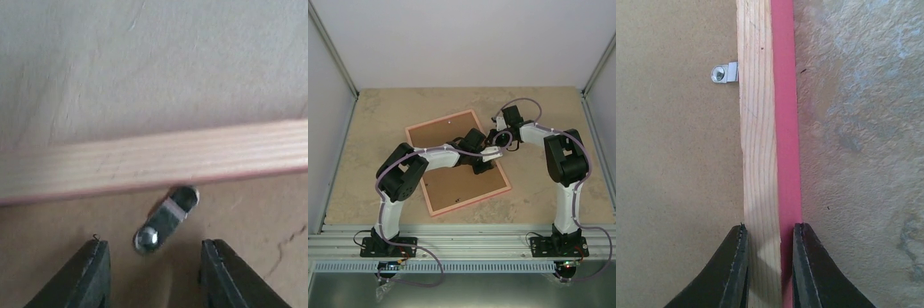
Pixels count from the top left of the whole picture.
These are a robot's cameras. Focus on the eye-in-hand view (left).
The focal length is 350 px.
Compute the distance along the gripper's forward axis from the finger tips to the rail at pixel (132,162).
Around 0.6 inches forward.
